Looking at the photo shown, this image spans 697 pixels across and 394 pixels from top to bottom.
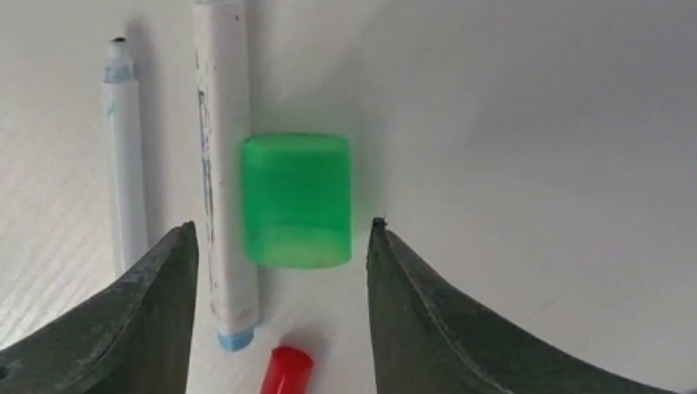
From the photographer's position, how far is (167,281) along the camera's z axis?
106mm

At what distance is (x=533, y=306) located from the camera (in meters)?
0.181

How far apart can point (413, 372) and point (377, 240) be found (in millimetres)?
45

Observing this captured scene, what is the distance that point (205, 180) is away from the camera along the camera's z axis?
0.172m

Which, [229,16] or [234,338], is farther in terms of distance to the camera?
[234,338]

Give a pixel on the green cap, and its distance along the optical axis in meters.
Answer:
(295, 199), 0.166 meters

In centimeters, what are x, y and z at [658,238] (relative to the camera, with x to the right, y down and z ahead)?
(7.4, 1.0, 17.1)

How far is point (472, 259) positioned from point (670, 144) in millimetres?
53

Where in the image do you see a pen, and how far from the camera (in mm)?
(224, 161), 168 mm

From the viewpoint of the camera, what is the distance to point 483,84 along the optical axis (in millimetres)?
161

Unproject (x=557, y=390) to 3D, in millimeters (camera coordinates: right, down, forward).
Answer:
(20, 19, 70)

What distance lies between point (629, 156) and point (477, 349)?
97 millimetres

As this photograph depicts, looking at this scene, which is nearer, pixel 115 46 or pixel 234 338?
pixel 115 46

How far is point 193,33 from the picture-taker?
0.163 m

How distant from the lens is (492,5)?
0.154 metres

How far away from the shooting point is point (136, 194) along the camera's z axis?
0.579 ft

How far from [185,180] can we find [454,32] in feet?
0.255

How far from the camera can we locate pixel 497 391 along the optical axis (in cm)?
6.8
